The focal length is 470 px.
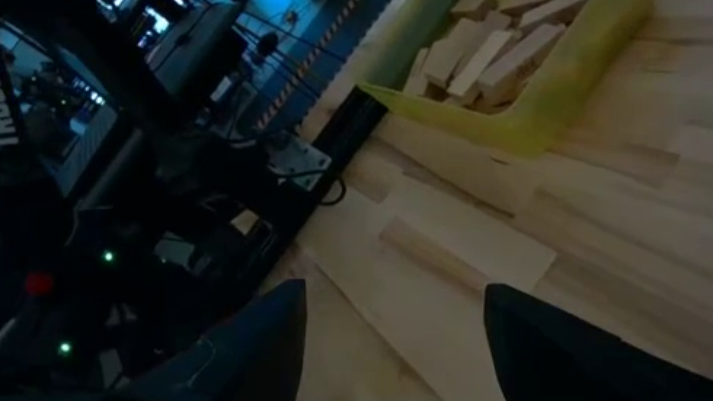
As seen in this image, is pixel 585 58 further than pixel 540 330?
Yes

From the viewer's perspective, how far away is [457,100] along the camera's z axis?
46.1cm

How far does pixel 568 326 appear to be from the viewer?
81 mm

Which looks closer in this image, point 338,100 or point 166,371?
point 166,371

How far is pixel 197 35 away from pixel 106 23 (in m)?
0.461

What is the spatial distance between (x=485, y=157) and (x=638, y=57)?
0.142 metres

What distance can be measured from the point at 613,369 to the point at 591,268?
278 mm

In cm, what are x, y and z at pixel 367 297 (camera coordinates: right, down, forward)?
(1.0, 9.1, 44.4)

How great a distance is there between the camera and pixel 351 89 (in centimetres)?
68.0

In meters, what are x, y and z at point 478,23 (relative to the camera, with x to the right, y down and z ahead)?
(0.127, -0.185, 0.502)

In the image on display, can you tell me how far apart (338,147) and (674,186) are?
37.2cm

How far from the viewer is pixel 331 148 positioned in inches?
23.83

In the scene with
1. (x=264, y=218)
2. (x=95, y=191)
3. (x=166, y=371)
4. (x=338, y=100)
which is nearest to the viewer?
(x=166, y=371)

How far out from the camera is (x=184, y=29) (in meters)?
1.013

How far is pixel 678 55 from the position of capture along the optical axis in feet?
1.160

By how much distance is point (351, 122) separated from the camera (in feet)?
1.984

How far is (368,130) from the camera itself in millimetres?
592

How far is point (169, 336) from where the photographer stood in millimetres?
509

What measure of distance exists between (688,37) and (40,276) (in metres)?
0.549

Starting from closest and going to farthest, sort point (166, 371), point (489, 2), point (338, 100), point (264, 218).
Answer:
point (166, 371), point (489, 2), point (264, 218), point (338, 100)

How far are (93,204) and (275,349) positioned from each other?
2.858ft

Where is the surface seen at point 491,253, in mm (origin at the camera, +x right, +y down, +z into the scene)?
(107, 42, 375)

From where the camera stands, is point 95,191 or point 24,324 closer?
point 24,324
